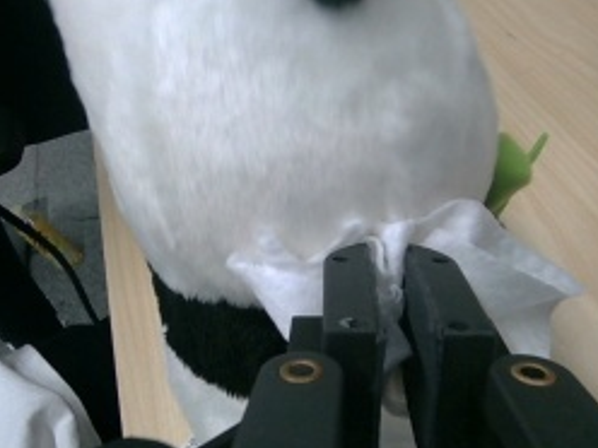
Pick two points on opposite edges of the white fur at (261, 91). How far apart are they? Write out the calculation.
Actual span ≈ 10.7 cm
Edges: (104, 148), (463, 19)
Span in pixels = √((463 - 104)² + (148 - 19)²) = 381 px
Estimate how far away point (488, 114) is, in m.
0.16
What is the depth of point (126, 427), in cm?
28.6
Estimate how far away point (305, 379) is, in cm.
6.8
